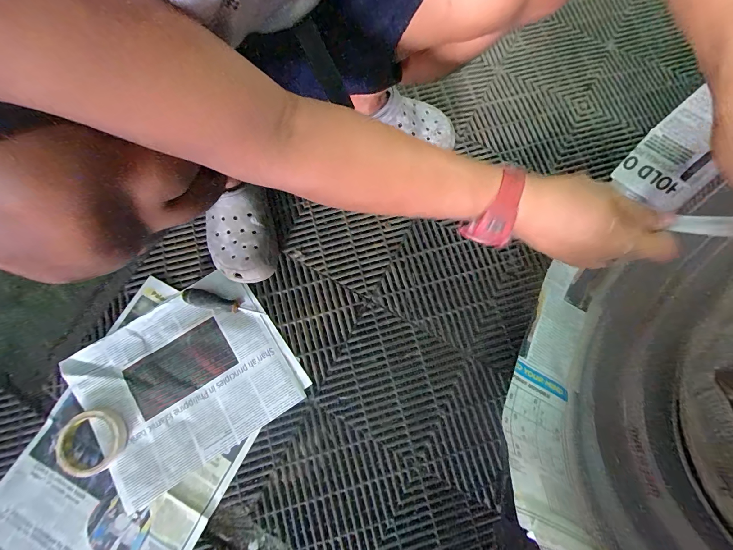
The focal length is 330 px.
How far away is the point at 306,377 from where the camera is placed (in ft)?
1.86

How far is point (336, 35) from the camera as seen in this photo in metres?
0.35

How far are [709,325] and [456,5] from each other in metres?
0.43

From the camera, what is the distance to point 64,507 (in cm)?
51.0

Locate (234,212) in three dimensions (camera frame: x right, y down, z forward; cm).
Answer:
(-22.9, -10.9, 56.5)

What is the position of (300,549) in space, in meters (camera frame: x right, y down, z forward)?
(-0.103, 0.427, 0.507)

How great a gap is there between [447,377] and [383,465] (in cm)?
17.9

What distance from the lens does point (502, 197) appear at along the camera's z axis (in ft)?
1.00

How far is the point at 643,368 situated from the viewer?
0.39 meters

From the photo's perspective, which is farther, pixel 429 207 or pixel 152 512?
pixel 152 512

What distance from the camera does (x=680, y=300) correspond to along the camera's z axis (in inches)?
15.69

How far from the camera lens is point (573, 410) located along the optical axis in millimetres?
389

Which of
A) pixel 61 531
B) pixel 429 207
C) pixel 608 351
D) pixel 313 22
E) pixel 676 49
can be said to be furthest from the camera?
pixel 676 49

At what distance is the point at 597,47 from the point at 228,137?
3.116 feet

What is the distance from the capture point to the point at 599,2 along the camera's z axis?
0.80 m

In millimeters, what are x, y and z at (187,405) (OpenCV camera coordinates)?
(-302, 219, 549)

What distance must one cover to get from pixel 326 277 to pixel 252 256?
13.7 cm

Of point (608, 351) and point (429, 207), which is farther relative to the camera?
point (608, 351)

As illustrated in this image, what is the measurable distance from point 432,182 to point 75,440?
2.192 feet

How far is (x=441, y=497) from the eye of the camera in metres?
0.53

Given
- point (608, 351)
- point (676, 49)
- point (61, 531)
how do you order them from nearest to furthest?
point (608, 351), point (61, 531), point (676, 49)

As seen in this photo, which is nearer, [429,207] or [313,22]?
[429,207]

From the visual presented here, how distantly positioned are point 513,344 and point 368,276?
293mm
